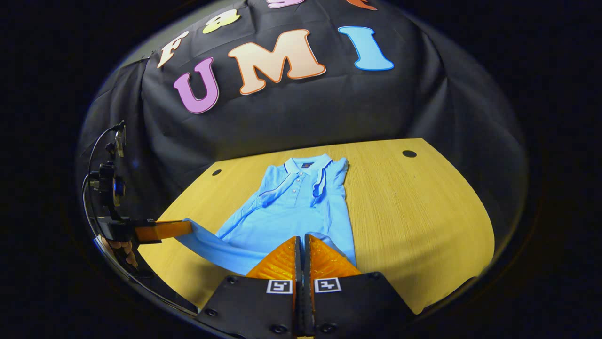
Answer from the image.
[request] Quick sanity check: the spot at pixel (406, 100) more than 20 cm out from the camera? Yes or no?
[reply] Yes
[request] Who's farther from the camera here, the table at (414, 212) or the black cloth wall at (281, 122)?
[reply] The black cloth wall
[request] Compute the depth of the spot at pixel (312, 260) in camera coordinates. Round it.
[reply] 10 cm
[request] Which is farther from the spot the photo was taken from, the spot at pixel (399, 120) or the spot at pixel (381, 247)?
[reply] The spot at pixel (399, 120)
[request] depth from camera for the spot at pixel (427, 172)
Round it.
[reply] 33 cm
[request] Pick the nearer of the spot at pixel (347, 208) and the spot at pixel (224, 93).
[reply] The spot at pixel (347, 208)
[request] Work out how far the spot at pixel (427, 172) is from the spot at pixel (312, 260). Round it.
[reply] 45 cm
